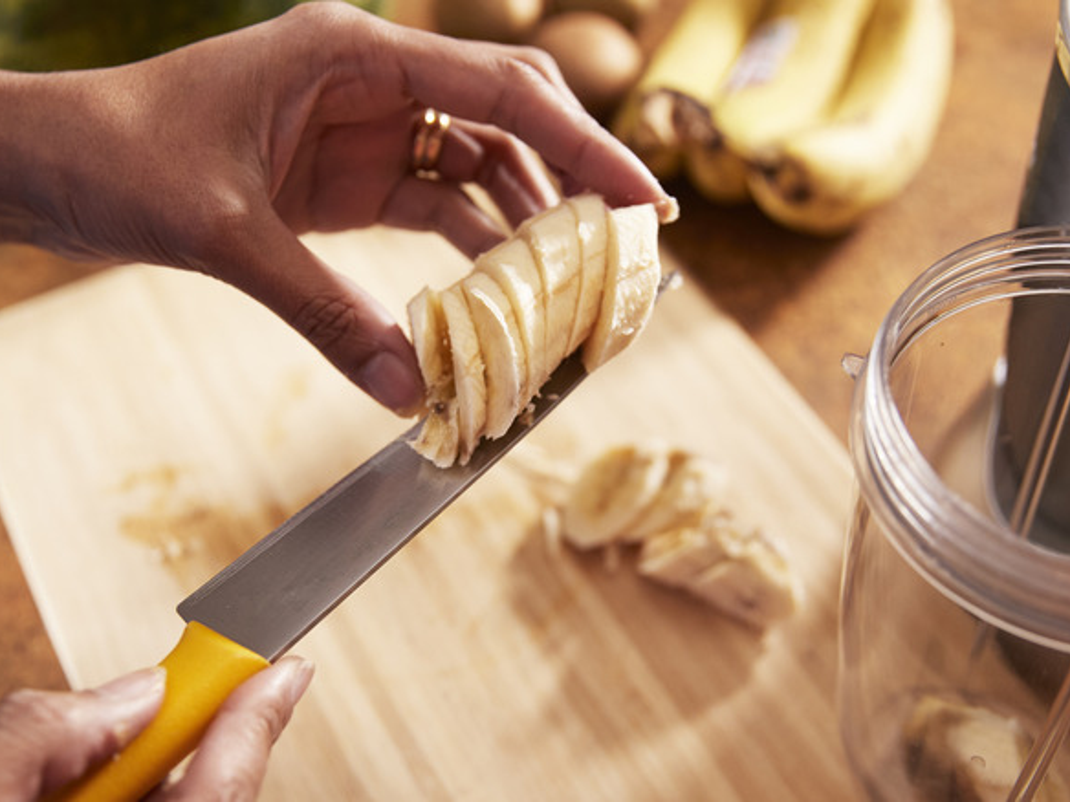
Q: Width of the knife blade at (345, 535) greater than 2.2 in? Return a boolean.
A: False
